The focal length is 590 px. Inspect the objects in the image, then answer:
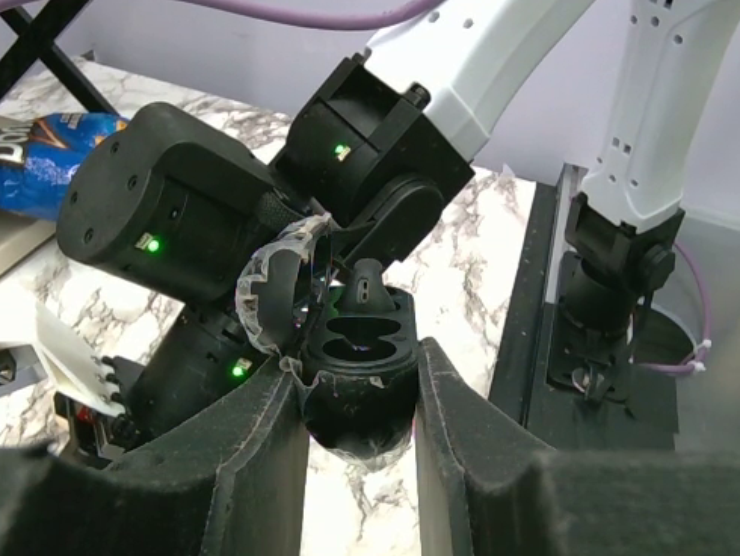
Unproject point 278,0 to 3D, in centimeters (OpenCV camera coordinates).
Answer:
(-12.1, -36.9, 78.7)

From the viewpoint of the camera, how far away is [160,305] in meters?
0.527

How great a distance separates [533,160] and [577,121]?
7.9 centimetres

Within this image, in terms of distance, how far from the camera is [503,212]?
0.710 meters

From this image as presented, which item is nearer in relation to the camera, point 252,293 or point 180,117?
point 252,293

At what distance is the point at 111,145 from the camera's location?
0.238 m

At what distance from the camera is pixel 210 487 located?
0.064 metres

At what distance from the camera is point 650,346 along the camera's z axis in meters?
0.562

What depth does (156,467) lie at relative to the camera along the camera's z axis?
0.071 metres

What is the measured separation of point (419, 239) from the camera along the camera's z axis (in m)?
0.277

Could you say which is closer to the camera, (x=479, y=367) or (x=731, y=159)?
(x=479, y=367)

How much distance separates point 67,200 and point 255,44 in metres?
0.663

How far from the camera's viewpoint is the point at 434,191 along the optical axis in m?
0.264

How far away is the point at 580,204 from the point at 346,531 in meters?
0.311

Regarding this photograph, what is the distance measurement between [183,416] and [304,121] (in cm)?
14.9

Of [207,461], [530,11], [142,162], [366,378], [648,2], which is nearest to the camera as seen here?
[207,461]

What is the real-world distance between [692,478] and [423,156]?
0.793ft

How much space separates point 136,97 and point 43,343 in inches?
25.98

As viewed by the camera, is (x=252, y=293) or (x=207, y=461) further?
(x=252, y=293)

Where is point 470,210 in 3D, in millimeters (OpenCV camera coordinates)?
(120, -80, 704)

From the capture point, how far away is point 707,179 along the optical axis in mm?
733

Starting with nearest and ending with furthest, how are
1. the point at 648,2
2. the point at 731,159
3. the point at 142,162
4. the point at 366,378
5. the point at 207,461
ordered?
the point at 207,461, the point at 366,378, the point at 142,162, the point at 648,2, the point at 731,159

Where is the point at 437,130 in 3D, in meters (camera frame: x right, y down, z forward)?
(0.030, -0.065, 0.261)
